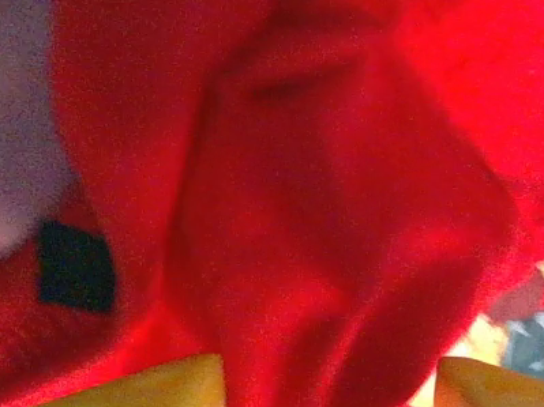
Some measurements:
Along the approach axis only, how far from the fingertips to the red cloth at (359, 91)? 0.050 meters
